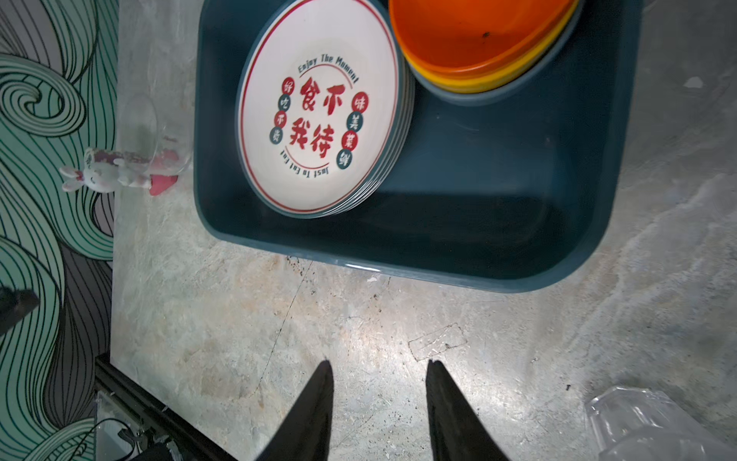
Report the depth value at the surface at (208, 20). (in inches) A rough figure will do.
It's roughly 10 in from the lens.
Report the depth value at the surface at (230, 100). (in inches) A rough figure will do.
It's roughly 12 in from the lens.
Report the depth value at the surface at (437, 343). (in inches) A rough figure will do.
It's roughly 10 in from the lens.
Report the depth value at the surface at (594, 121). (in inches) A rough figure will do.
It's roughly 6 in from the lens.
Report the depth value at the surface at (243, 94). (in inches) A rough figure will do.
It's roughly 11 in from the lens.
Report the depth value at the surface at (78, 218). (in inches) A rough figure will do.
It's roughly 20 in from the lens.
